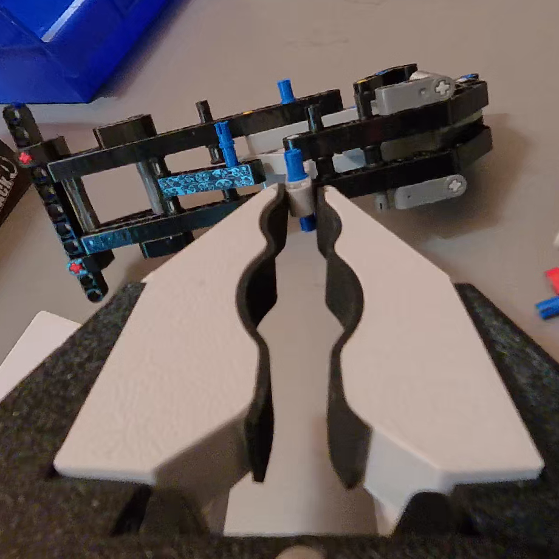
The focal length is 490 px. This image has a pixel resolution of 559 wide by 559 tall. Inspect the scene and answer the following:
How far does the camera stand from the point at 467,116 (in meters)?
0.153

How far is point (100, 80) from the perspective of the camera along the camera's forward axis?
337mm

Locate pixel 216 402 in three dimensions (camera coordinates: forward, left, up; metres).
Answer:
(0.075, 0.009, -0.018)

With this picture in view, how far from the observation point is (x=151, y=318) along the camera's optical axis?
9.0 centimetres

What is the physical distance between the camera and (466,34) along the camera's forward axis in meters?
0.236

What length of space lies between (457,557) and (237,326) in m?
0.048

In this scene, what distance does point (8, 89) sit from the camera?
0.361 m

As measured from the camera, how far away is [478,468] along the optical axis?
0.214 ft

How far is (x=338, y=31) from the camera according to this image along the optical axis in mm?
278

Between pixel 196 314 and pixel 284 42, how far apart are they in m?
0.255

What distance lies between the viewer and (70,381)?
7.9 centimetres

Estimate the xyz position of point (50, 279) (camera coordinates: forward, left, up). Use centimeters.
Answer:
(25.8, 11.6, 0.1)

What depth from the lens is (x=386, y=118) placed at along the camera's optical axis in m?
0.147

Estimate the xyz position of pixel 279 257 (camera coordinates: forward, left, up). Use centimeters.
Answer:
(21.0, -0.1, 1.0)
